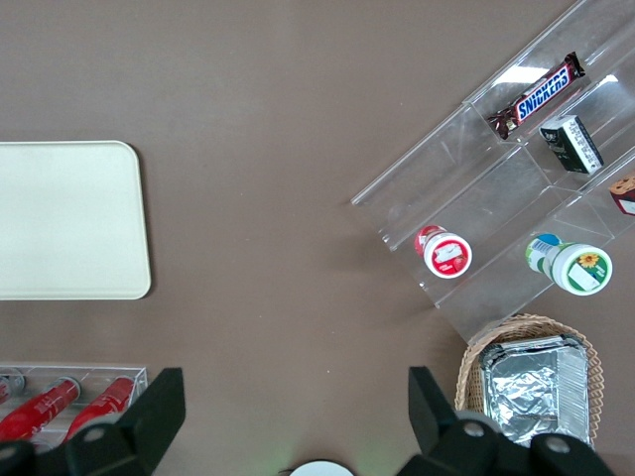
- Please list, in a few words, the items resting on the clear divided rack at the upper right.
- A chocolate bar, small boxes and two white-lidded containers.
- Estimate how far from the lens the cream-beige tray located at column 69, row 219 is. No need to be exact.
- 62 cm
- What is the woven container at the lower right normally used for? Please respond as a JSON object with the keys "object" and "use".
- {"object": "wicker basket", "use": "holding or carrying items"}
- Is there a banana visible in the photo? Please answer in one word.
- No
